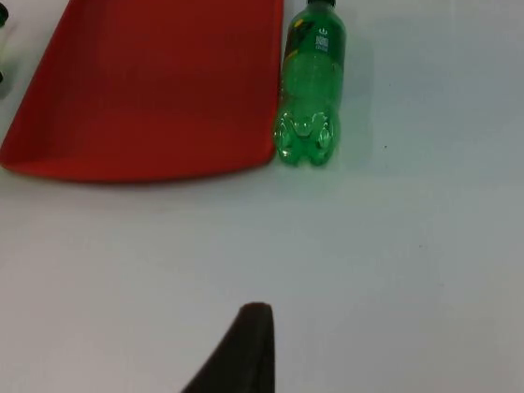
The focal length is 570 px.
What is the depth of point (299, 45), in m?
0.54
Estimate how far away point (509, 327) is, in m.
0.41
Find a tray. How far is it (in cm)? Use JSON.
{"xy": [151, 56], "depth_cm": 63.1}
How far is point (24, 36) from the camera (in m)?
0.67
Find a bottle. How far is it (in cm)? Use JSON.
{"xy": [311, 84], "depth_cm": 50.7}
